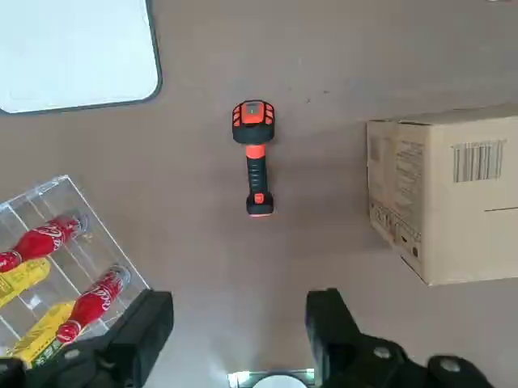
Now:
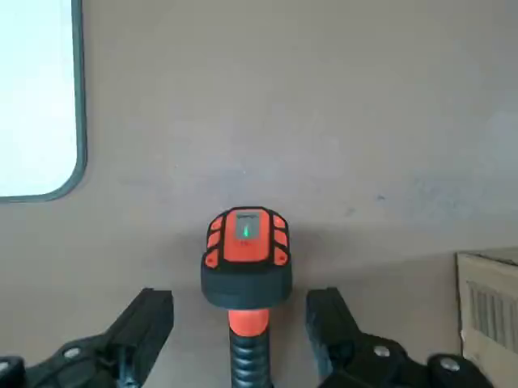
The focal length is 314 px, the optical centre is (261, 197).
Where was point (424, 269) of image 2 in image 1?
[348, 131]
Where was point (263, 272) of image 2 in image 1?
[260, 127]
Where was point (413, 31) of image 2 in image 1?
out of view
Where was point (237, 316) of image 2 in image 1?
[250, 148]
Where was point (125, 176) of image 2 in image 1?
[184, 86]
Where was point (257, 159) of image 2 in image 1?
[256, 72]
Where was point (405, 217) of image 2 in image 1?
[338, 102]
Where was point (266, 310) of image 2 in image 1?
[263, 146]
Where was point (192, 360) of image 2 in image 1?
[228, 182]
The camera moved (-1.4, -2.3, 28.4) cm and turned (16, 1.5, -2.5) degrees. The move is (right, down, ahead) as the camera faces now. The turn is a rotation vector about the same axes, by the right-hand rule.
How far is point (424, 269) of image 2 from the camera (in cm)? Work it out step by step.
Match in image 1: (348, 131)
Lens distortion: small
With the camera's turn undone = (348, 131) rotated by (-16, -1.5, 2.5) degrees = (339, 223)
Shift in x = 339 - 424 = -85 px
Pixels from centre = 339 - 261 = 78 px
Depth = (focal length * move right - pixels from centre * move ahead) / shift = (314 * (-1.4) - 78 * 28.4) / (-85) = (-439.6 - 2215.2) / (-85) = -2654.8 / (-85) = 31.2 cm
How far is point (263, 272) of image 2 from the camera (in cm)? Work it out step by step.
Match in image 1: (260, 127)
Lens distortion: small
With the camera's turn undone = (260, 127) rotated by (-16, -1.5, 2.5) degrees = (253, 216)
Shift in y = 216 - 272 = -56 px
Pixels from centre = 216 - 197 = 19 px
Depth = (focal length * move down - pixels from centre * move ahead) / shift = (314 * (-2.3) - 19 * 28.4) / (-56) = (-722.2 - 539.6) / (-56) = -1261.8 / (-56) = 22.5 cm
